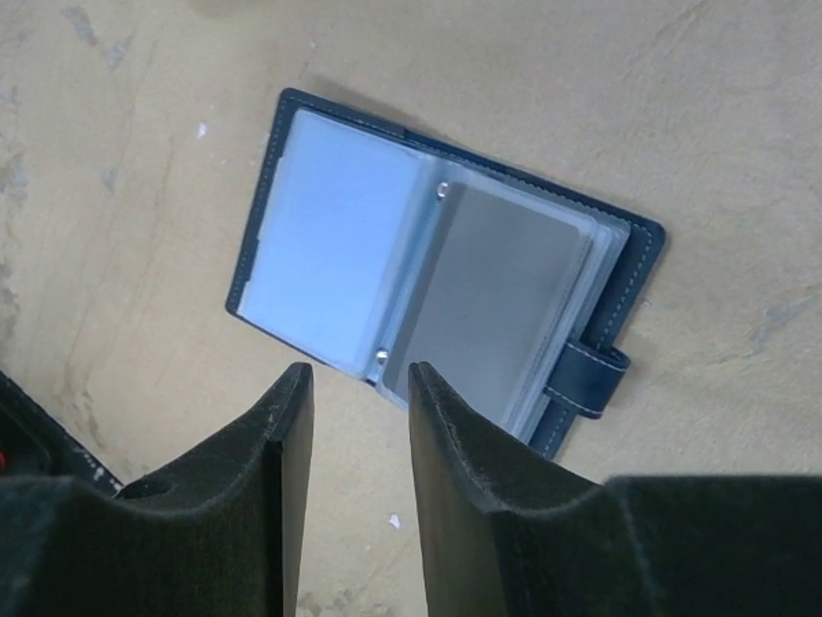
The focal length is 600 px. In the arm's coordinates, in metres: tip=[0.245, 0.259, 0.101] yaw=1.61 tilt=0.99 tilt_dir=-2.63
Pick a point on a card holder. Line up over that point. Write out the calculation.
Card holder: at (432, 268)
Spot straight below the gripper: (481, 344)
Offset right in the picture ≈ -0.020 m
Offset up in the picture ≈ 0.027 m
Picture right, in the arm's axes = (cos(yaw), sin(yaw)) = (cos(1.61), sin(1.61)) = (-0.039, 0.999)
Picture up, in the arm's axes = (-sin(yaw), cos(yaw)) = (-0.999, -0.039)
Move = offset right × picture right + offset up × picture up = -0.020 × (-0.039, 0.999) + 0.027 × (-0.999, -0.039) = (-0.026, -0.021) m
New position = tip + move = (0.245, 0.259) + (-0.026, -0.021) = (0.219, 0.238) m
Distance to move = √((-0.026)² + (-0.021)²) = 0.033 m
Lined up before the move (within 0.02 m)? 0.033 ≥ 0.02, so no
